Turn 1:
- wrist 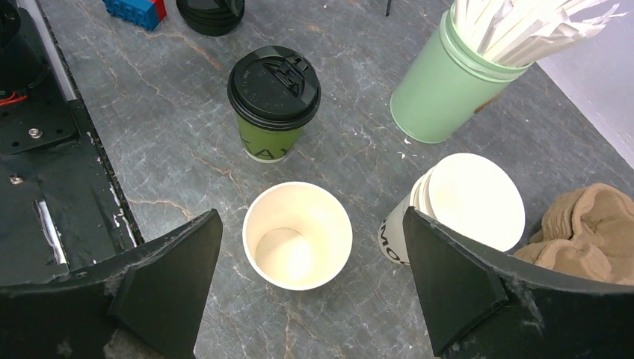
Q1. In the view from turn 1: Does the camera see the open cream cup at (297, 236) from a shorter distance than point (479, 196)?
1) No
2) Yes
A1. 1) No

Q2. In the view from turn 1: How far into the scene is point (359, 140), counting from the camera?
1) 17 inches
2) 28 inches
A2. 1) 17 inches

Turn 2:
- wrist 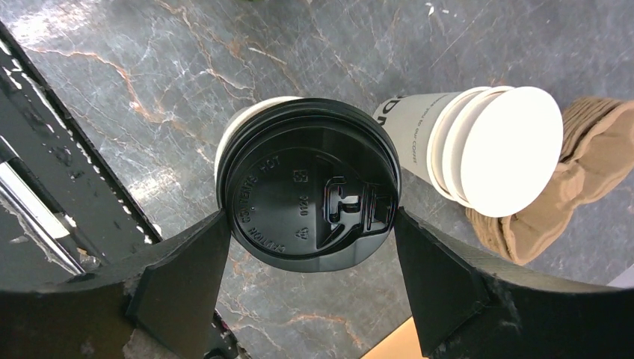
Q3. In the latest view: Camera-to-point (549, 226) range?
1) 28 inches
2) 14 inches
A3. 2) 14 inches

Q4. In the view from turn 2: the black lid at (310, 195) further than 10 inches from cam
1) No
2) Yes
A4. 1) No

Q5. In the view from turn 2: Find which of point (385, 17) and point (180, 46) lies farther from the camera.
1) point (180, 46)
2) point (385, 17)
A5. 2) point (385, 17)

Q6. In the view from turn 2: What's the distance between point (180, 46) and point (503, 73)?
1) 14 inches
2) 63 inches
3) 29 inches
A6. 1) 14 inches

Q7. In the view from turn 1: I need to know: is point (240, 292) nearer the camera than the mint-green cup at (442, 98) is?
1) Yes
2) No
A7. 1) Yes

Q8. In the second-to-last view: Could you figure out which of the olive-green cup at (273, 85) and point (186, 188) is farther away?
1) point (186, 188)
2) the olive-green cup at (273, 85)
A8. 1) point (186, 188)

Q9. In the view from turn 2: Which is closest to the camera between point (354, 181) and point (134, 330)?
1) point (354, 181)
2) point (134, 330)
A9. 2) point (134, 330)

